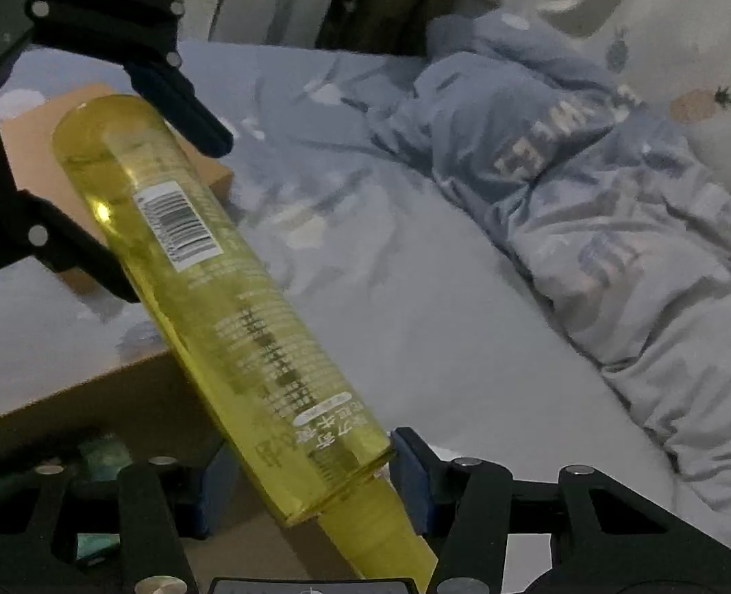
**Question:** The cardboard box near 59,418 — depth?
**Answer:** 36 centimetres

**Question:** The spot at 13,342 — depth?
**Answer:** 45 centimetres

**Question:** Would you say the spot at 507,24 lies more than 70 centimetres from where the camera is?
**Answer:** yes

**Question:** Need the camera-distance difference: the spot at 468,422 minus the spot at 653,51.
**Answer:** -43 centimetres

